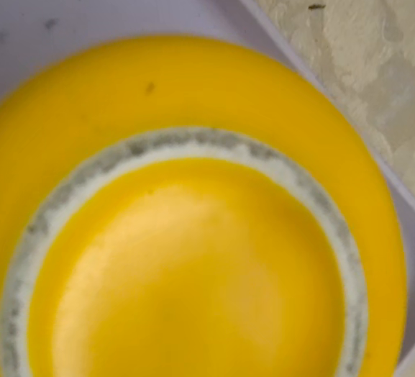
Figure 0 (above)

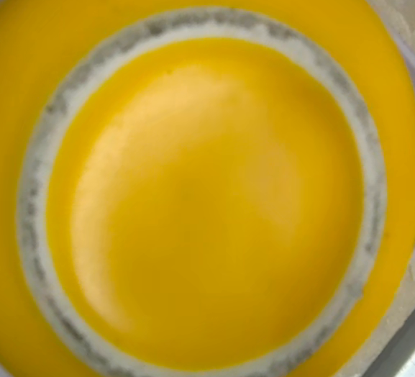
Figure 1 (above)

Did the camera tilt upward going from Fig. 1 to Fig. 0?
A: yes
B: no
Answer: A
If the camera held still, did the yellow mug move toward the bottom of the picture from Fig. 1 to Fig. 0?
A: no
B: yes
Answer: B
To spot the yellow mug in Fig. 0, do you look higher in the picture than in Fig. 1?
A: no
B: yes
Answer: A
